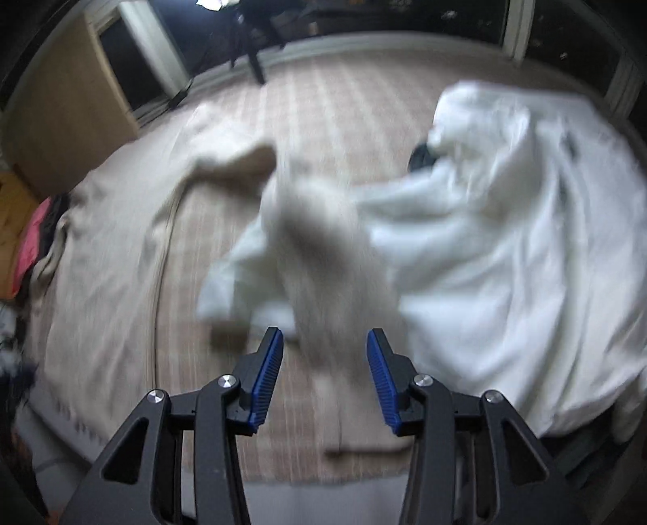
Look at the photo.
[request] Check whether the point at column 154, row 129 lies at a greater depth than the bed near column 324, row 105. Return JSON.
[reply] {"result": true}
